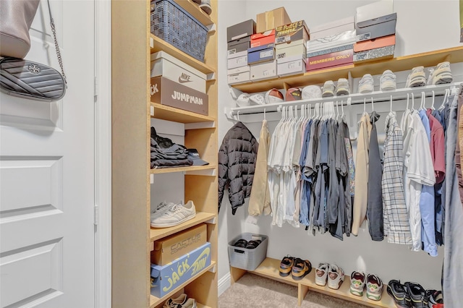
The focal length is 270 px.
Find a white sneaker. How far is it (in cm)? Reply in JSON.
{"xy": [175, 215], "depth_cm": 142.2}
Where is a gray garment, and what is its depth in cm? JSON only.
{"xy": [374, 185], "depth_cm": 161.6}
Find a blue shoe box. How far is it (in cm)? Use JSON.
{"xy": [179, 270], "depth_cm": 141.3}
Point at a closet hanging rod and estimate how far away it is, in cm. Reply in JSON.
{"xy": [349, 99], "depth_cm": 182.5}
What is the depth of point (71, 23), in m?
1.30
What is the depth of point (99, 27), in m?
1.39
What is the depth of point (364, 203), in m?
1.64
